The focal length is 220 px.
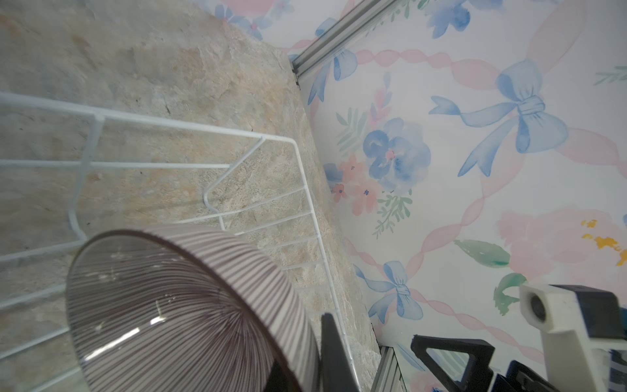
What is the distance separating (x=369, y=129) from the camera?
1.687ft

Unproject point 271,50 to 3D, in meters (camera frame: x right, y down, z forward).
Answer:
(-0.077, -0.293, 0.455)

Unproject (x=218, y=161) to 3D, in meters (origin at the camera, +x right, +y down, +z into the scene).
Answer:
(-0.121, -0.050, 0.293)

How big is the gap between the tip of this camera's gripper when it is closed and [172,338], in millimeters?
74

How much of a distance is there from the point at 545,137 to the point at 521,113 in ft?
0.172

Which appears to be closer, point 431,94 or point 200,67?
point 200,67

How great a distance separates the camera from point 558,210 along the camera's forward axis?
36.5 cm

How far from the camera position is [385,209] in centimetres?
52.8

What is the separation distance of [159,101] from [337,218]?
378mm

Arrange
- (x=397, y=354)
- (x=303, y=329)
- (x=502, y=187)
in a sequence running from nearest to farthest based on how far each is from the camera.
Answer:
(x=303, y=329)
(x=502, y=187)
(x=397, y=354)

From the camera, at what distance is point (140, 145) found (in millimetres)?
225

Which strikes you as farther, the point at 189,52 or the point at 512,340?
the point at 512,340

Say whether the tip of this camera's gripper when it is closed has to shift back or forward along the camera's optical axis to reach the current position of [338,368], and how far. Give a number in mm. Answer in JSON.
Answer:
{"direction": "back", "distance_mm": 30}

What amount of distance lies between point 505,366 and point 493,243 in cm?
24.5

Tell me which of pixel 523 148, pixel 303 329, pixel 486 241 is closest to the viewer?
pixel 303 329

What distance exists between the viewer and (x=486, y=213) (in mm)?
420

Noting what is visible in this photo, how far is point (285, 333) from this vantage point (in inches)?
2.51

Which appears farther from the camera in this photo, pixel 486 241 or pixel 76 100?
pixel 486 241

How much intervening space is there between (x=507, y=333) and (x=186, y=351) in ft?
1.922

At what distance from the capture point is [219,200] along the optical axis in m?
0.282

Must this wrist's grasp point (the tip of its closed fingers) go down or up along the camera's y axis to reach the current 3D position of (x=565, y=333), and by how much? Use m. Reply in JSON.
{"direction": "down", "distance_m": 0.042}

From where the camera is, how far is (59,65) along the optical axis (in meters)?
0.190

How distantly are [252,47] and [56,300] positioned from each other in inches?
16.66

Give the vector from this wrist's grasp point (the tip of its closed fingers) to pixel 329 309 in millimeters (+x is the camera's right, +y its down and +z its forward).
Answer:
(41, 138, 316)

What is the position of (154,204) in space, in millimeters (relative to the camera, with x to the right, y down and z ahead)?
(-156, 2, 222)

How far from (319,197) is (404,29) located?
14.17 inches

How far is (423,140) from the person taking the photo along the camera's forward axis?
0.458 m
